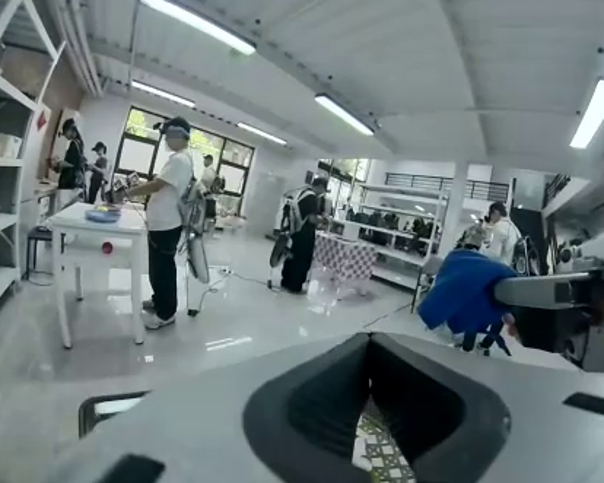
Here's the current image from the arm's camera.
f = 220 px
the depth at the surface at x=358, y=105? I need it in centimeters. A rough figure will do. 311 centimeters
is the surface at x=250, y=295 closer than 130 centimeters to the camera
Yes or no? no
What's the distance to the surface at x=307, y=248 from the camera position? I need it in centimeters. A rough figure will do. 286 centimeters
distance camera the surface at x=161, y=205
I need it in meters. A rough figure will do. 1.50 meters
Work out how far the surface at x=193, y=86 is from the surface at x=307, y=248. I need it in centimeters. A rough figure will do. 346 centimeters
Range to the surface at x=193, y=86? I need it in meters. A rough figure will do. 3.35 meters
